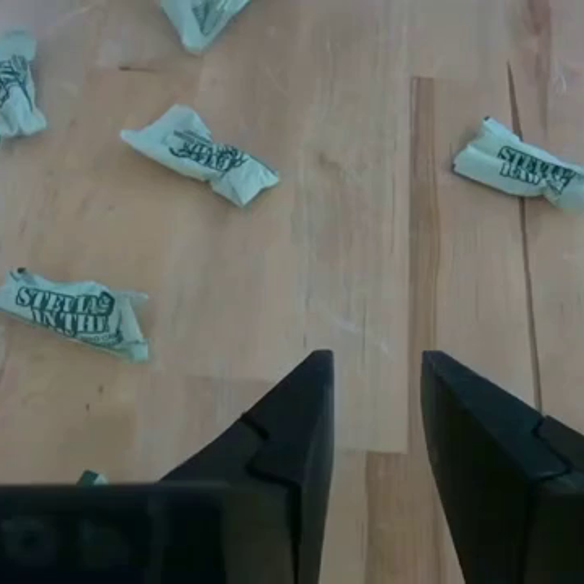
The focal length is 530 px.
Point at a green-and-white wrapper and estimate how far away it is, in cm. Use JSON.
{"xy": [80, 309], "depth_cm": 16.6}
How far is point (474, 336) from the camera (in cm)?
18.5
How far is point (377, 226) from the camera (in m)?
0.20
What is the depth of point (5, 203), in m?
0.19
